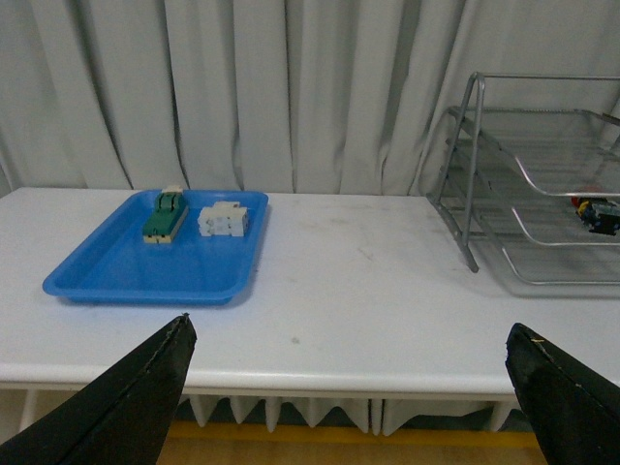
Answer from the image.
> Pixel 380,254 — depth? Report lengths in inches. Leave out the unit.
24.1
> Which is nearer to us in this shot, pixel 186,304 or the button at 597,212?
pixel 186,304
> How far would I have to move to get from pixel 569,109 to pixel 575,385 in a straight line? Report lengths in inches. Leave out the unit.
28.8
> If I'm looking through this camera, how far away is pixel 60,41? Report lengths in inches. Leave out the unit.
24.4
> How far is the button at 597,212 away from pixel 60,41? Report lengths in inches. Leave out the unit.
34.8
